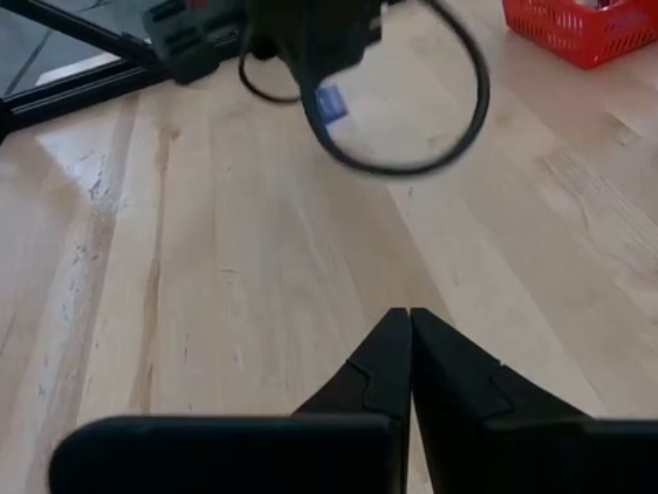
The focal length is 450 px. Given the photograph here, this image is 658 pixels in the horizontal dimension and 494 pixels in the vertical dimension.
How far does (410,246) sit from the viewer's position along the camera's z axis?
301 millimetres

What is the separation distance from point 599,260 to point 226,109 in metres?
0.410

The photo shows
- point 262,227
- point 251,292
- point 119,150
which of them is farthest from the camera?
point 119,150

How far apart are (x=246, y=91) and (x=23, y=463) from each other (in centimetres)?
40.9

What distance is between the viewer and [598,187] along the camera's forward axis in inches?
11.44

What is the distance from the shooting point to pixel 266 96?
496 mm

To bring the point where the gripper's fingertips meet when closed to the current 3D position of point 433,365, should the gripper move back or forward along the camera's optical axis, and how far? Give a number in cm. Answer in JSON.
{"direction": "back", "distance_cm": 3.1}

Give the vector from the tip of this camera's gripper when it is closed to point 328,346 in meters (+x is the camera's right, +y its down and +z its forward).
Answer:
(-0.019, 0.040, 0.159)

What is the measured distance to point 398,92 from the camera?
0.440 m

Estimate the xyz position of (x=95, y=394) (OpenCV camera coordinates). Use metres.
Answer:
(-0.146, 0.093, 0.290)

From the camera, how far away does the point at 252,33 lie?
29.5 centimetres

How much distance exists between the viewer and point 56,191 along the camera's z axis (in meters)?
0.480

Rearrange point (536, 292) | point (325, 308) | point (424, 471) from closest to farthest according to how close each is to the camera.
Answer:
1. point (424, 471)
2. point (536, 292)
3. point (325, 308)

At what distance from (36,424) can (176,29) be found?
0.257m

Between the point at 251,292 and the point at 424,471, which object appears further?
the point at 251,292

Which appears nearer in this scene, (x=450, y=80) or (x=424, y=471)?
(x=424, y=471)

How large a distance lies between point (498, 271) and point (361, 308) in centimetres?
8.8

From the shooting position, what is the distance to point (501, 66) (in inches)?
16.69

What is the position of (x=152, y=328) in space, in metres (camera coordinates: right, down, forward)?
(-0.120, 0.056, 0.314)

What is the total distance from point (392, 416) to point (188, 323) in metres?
0.274

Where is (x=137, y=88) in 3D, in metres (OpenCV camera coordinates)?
(-0.252, -0.210, 0.610)

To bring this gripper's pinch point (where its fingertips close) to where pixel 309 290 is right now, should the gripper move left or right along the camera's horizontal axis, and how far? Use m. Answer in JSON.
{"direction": "left", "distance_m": 0.032}

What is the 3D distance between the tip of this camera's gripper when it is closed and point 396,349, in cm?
3.0

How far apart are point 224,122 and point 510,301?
0.362 metres

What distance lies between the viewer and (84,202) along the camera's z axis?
1.481ft

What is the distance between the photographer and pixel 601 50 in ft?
1.213

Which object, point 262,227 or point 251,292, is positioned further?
point 262,227
